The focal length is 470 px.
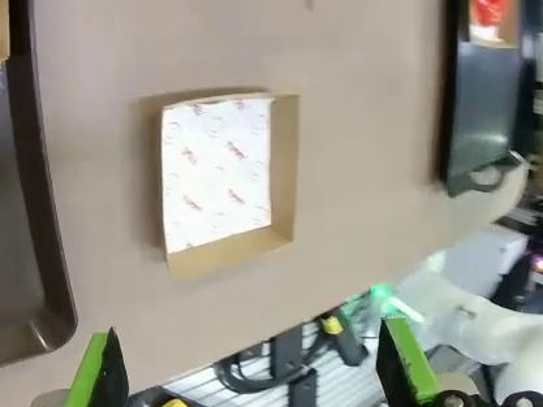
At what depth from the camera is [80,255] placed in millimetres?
352

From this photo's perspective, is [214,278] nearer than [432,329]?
Yes

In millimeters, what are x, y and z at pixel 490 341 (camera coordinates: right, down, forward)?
(405, 257, 786)

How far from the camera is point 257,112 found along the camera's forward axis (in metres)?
0.413

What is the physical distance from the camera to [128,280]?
0.386 m

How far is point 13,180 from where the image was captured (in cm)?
30.0

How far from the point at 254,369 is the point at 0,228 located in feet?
1.768

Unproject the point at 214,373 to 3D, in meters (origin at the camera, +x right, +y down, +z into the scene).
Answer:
(-0.087, 0.264, 0.694)

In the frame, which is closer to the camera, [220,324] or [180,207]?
[180,207]

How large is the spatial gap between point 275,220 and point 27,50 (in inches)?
10.86

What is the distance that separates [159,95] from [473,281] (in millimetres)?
2125

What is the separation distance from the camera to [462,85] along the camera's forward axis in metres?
0.592

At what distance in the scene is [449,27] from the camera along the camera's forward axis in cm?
54.9

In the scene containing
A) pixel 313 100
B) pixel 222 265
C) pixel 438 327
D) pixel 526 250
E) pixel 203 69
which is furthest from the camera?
pixel 526 250

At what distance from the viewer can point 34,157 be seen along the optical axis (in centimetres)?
29.0

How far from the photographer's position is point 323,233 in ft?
1.702

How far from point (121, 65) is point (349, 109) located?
249mm

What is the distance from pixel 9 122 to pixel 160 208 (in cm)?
14.4

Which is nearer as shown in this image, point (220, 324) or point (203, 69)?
point (203, 69)

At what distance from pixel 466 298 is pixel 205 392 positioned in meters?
0.521

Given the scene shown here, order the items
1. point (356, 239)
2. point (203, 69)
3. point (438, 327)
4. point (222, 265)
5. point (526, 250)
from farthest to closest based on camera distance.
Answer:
point (526, 250) → point (438, 327) → point (356, 239) → point (222, 265) → point (203, 69)

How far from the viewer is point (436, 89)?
1.870ft

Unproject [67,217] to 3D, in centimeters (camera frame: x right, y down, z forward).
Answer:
(-15.5, 1.2, 33.6)
